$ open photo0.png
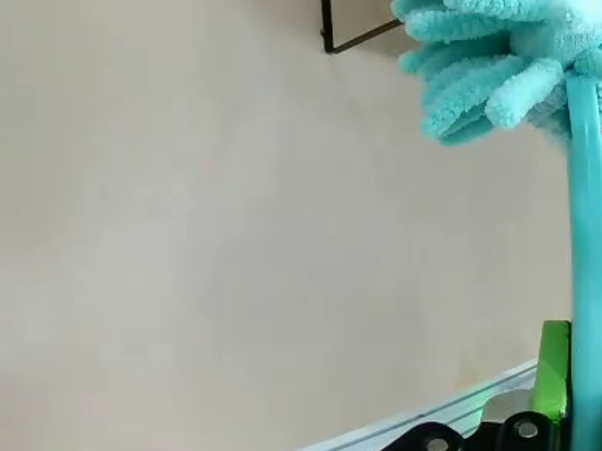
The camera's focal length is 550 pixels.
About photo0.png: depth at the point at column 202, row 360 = 45.4cm
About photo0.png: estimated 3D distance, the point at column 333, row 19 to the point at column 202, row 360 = 41.7cm
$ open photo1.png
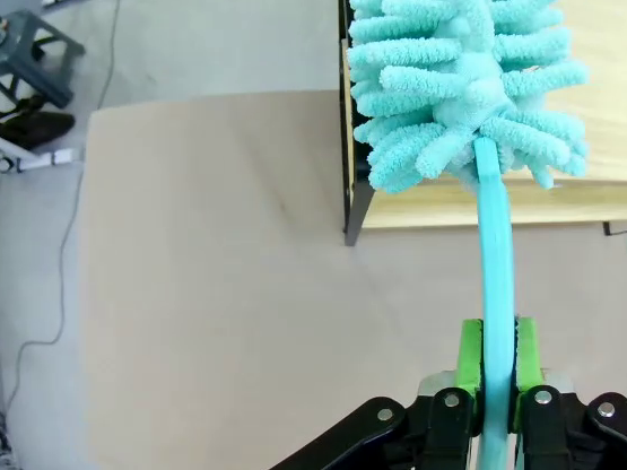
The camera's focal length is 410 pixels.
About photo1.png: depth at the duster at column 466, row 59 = 11.5cm
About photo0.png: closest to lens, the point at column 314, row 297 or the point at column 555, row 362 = The point at column 555, row 362
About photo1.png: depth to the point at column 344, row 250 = 51.9cm
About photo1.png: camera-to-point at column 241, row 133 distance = 51.3cm
